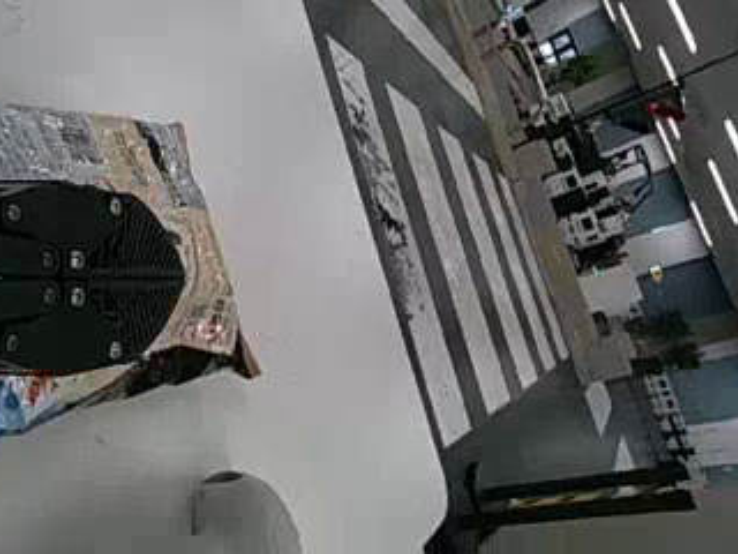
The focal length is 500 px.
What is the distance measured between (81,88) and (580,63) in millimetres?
15727

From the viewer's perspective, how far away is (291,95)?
54.0 cm

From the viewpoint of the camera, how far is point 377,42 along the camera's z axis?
3.506 metres

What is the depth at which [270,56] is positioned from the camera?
0.532 metres

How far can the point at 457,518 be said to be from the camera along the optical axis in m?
2.144

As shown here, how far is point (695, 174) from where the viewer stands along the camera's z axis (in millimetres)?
10918

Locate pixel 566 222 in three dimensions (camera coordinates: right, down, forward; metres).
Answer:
(3.282, -0.912, 8.642)

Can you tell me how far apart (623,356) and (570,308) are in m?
0.848

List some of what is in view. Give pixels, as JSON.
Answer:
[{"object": "snack bag", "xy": [199, 248]}]

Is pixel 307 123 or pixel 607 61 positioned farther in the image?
pixel 607 61

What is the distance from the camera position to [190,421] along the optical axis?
29.6 cm

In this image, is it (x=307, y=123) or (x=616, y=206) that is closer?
(x=307, y=123)

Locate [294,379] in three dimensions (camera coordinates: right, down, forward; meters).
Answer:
(-0.060, 0.081, 0.393)

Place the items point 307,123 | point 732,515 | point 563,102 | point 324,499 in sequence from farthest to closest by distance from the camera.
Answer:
point 563,102 > point 732,515 > point 307,123 > point 324,499

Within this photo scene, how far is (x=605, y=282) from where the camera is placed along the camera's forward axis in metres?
8.082

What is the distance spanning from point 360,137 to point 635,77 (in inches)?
520.58

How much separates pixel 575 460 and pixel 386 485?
182.64 inches

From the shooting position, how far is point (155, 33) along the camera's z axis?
383 millimetres
